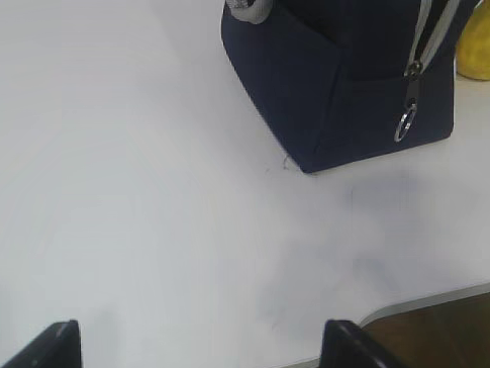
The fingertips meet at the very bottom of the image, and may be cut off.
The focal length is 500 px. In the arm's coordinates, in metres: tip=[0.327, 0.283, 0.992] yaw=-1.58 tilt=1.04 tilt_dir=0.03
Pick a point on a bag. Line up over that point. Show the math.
Bag: pixel (344, 91)
Where the gripper would land: below the picture
Offset right in the picture ≈ 0.098 m
Offset up in the picture ≈ 0.246 m
Picture right, in the arm's axes = (cos(yaw), sin(yaw)) = (cos(-1.58), sin(-1.58)) = (-0.009, -1.000)
Picture up, in the arm's axes = (-sin(yaw), cos(yaw)) = (1.000, -0.009)
Move = offset right × picture right + offset up × picture up = 0.098 × (-0.009, -1.000) + 0.246 × (1.000, -0.009) = (0.245, -0.100) m
Target = tip + move = (0.327, 0.283) + (0.245, -0.100) = (0.572, 0.183) m
Distance to move = √(0.245² + (-0.100)²) = 0.265 m
Lined up before the move (within 0.02 m)? 0.265 ≥ 0.02, so no
